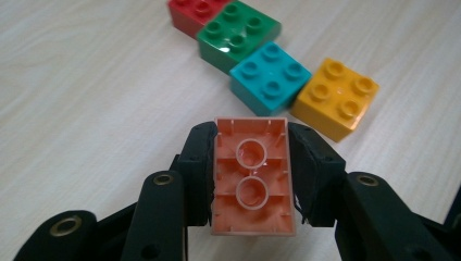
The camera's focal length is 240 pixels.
**Gust hitting the yellow brick located at (336,98) on its outward-facing side: would it move left or right in the photo?**
left

**Suppose the image is cut in two down the middle and only the left piece is saved. Is the yellow brick located at (336,98) in the saved piece?**
no

**Looking through the camera, which side of the red brick located at (192,12) does the teal brick located at (271,76) sit on, left or right?**
right

**Going from the bottom of the image toward the top, which do you get to later: the green brick located at (237,33) or the teal brick located at (271,76)?**
the green brick

**Going left to right through the image, is the teal brick located at (271,76) the first of the red brick located at (192,12) and the teal brick located at (271,76) you would count?**
no

